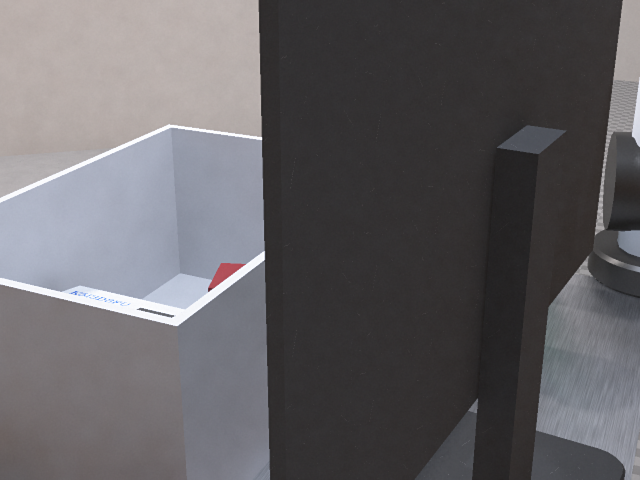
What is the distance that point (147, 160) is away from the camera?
96.3 centimetres

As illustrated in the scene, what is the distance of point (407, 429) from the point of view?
1.684 ft

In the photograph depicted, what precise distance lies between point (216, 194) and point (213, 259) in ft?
0.25

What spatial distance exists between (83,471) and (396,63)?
0.40 m

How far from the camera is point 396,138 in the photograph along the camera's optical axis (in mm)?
428

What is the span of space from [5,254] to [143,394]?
0.25 meters

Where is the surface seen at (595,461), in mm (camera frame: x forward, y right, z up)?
(721, 209, -168)

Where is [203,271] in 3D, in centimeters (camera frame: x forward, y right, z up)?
(104.0, -12.7, -3.4)

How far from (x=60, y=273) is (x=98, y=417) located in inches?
10.20

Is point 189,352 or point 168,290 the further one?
point 168,290

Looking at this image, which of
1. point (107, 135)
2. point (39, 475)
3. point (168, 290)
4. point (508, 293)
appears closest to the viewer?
point (508, 293)

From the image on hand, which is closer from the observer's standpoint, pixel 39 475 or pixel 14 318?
pixel 14 318

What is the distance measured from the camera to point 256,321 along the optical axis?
0.68 metres

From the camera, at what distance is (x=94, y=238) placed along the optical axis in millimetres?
905

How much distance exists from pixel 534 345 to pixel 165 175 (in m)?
0.51

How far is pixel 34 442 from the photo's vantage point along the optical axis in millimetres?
679

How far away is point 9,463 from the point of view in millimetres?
700

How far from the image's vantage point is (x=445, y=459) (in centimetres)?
72.4

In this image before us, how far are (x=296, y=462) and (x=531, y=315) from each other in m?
0.24

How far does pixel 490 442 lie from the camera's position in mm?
621

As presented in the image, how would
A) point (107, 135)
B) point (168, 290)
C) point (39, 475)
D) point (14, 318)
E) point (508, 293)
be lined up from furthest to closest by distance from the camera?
point (107, 135), point (168, 290), point (39, 475), point (14, 318), point (508, 293)

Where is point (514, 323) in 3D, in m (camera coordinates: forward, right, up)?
(0.582, 0.119, -0.051)
